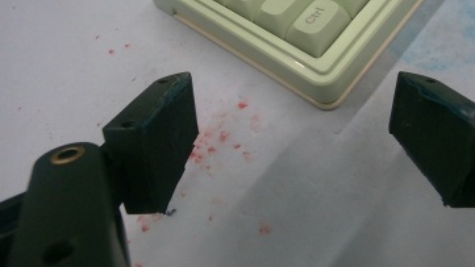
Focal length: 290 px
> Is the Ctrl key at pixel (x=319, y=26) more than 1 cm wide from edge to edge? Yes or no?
yes
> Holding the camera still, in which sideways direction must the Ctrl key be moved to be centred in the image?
left
